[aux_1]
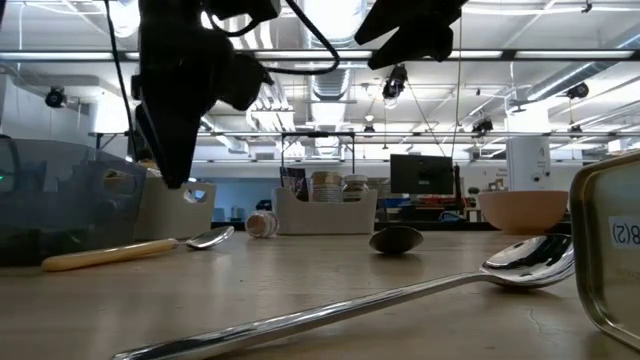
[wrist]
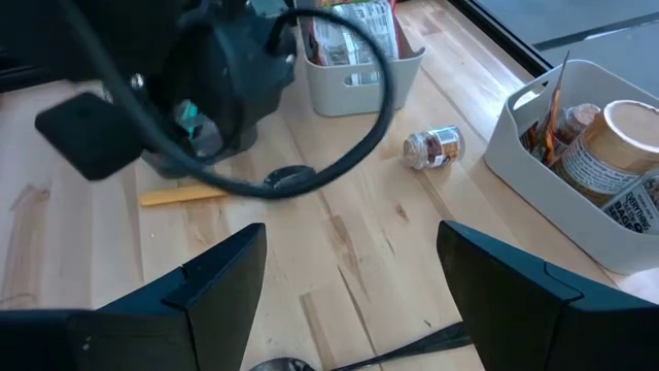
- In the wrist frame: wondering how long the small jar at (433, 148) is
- 0.062 m.
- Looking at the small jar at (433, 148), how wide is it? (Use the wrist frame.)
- 0.041 m.
